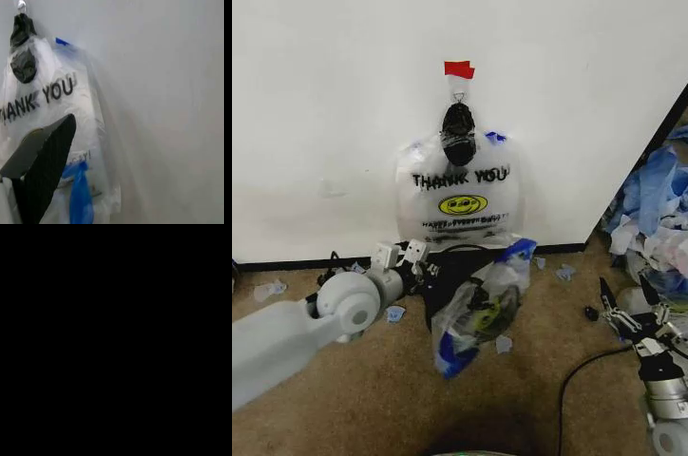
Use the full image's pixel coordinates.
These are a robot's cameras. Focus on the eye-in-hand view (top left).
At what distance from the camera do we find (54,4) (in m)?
0.483

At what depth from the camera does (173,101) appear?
43.8 cm

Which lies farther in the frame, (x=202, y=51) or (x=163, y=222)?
(x=163, y=222)

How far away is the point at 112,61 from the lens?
1.523ft

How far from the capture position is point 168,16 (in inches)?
16.34

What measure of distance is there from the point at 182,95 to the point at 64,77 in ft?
0.941

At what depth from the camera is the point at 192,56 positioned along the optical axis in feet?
1.355

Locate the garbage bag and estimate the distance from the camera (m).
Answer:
(45, 109), 0.463 m

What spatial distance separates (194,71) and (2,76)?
525 millimetres

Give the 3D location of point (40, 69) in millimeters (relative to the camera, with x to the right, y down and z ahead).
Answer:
(-174, -78, 466)

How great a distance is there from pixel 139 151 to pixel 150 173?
0.180 feet

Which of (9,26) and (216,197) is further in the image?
(9,26)

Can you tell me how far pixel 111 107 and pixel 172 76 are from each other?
16.4 cm

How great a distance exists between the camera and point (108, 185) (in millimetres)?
421

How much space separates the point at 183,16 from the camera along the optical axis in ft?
1.334

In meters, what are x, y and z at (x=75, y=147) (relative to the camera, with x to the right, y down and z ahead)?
(-0.084, 0.063, 0.436)

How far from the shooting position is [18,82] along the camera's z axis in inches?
18.97
